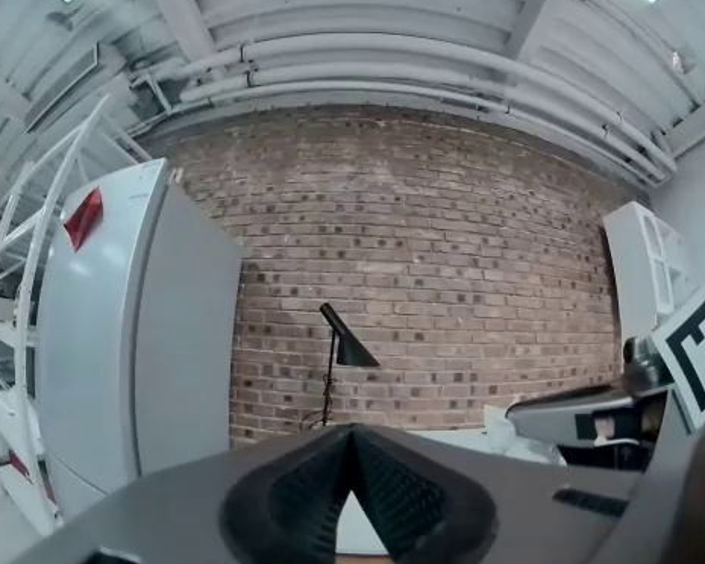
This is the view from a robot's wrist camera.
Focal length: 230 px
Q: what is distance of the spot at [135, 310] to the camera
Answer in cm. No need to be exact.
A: about 41cm
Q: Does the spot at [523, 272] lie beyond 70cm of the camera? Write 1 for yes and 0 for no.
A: 1
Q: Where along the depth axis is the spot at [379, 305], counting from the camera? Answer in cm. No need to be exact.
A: about 97cm
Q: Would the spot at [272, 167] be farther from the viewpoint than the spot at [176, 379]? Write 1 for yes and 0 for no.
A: 1
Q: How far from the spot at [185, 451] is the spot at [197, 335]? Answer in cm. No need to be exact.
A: about 37cm
